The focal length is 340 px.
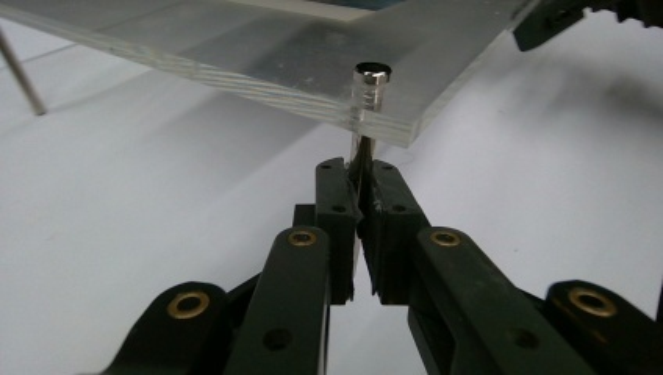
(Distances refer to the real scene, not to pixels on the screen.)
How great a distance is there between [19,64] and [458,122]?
0.29 metres

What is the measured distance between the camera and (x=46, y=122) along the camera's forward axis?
19.8cm

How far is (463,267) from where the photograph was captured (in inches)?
2.51

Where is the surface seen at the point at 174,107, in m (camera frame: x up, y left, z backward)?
(0.052, 0.102, -0.218)

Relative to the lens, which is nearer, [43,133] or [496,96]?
[43,133]

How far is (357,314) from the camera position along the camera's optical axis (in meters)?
0.15

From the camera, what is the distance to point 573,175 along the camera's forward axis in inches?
8.78

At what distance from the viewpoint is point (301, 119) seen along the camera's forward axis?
0.736 feet

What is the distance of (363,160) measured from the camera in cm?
9.7

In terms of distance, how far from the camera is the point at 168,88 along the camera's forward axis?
9.00 inches

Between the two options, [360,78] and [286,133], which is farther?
[286,133]

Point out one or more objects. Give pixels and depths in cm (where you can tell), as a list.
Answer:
- thin metal pin (363, 147): 9.4 cm
- plate (235, 53)

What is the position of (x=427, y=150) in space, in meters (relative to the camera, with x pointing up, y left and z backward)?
(0.024, -0.062, -0.221)

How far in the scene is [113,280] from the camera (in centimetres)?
14.7

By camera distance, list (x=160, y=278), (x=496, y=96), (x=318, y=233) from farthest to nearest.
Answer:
(x=496, y=96) > (x=160, y=278) > (x=318, y=233)

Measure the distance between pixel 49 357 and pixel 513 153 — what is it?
0.872ft

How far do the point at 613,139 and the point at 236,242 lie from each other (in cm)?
27.9

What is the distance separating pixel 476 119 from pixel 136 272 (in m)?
0.23
